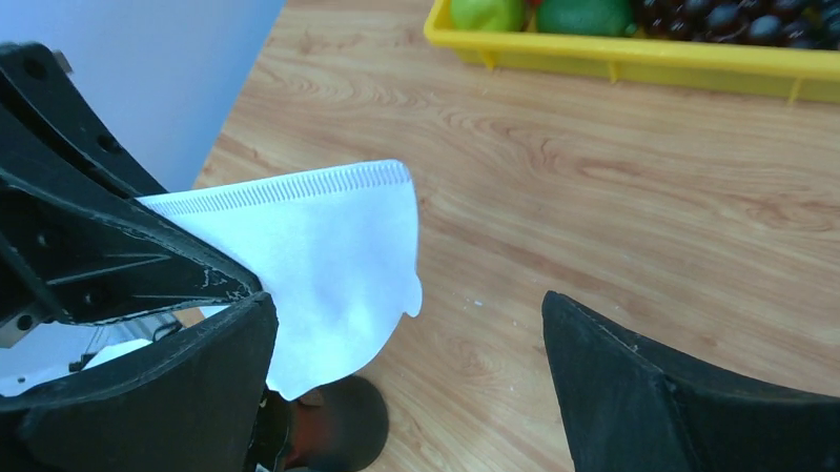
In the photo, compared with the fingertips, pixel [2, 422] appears lower.
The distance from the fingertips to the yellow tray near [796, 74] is 31.0 centimeters.
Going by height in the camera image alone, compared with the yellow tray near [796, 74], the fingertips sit lower.
